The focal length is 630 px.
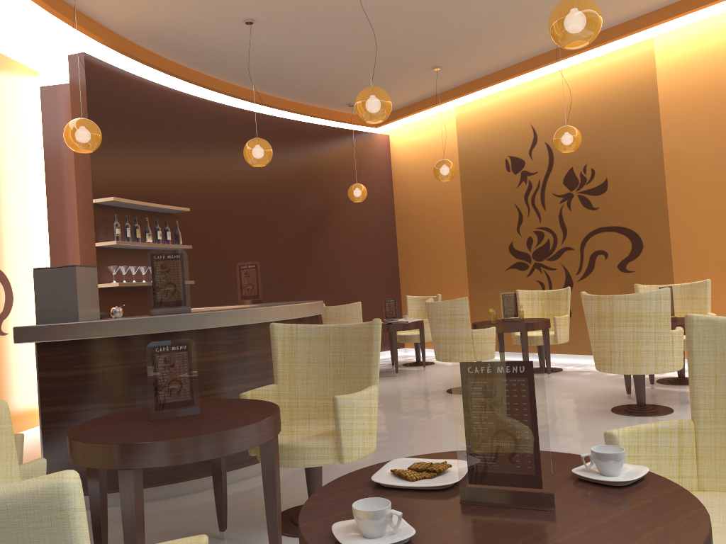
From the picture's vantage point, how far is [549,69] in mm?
8287

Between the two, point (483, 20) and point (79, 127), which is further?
point (483, 20)

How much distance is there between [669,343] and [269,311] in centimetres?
311

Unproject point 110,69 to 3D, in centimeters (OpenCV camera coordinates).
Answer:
(-274, -220, 682)

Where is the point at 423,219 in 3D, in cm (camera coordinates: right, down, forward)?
(100, -87, 1035)

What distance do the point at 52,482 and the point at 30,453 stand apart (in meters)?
5.41

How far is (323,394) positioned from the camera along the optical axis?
3571 millimetres

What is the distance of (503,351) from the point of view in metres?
7.60

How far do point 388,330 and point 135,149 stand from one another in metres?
3.77

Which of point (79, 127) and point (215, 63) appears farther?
point (215, 63)

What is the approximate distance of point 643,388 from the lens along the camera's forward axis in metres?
5.18

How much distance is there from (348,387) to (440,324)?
3152 mm

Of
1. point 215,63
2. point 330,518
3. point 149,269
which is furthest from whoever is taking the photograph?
point 215,63

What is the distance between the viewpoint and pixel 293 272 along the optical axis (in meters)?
9.31

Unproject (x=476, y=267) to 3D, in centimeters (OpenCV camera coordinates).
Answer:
(173, -7, 953)

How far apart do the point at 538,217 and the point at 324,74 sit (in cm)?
348

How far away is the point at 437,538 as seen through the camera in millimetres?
1232

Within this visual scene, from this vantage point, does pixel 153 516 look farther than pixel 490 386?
Yes

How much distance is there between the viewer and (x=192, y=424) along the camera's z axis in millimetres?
2534

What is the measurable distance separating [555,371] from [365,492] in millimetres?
6508

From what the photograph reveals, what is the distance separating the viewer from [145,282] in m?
6.71

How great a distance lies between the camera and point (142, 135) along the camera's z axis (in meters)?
7.21

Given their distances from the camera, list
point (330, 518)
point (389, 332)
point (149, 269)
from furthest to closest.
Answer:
1. point (389, 332)
2. point (149, 269)
3. point (330, 518)
